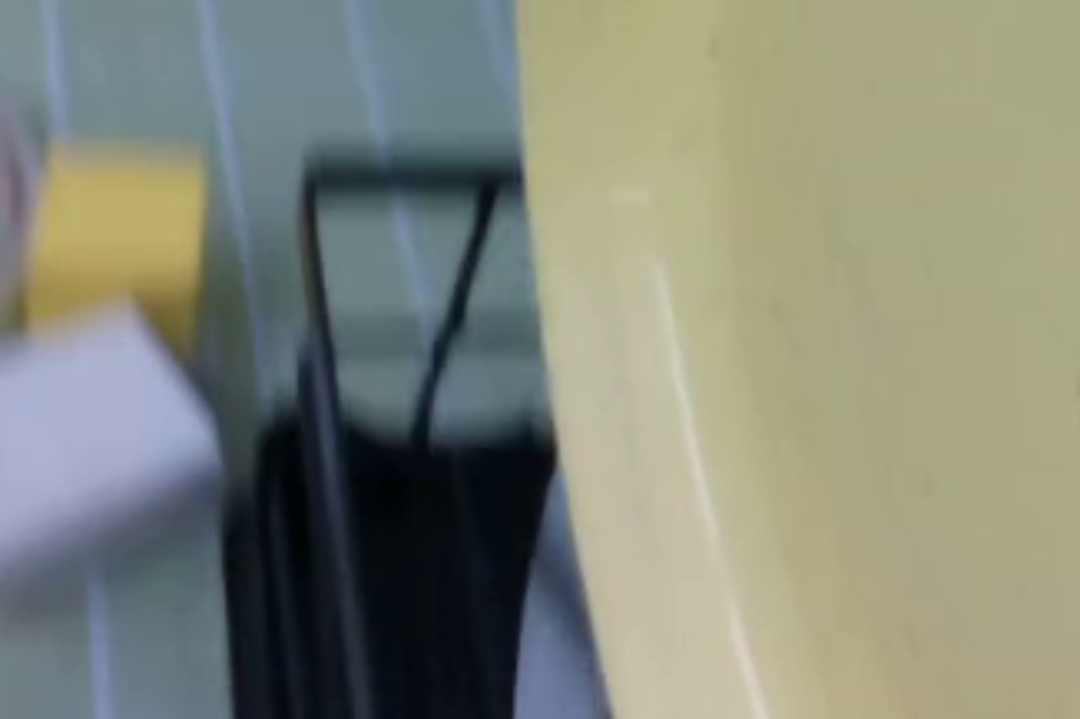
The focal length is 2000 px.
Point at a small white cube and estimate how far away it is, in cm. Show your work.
Pixel: (54, 448)
Edges: (5, 342), (108, 554)
Span in pixels = sqrt((108 - 5)**2 + (554 - 342)**2) = 236 px
Real span ~ 4.9 cm
Distance from the camera = focal length * real span / span in pixels = 2000 * 4.9 / 236 = 41.5 cm
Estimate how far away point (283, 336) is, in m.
0.471
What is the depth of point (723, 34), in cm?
21.3
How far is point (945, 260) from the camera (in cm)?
18.1
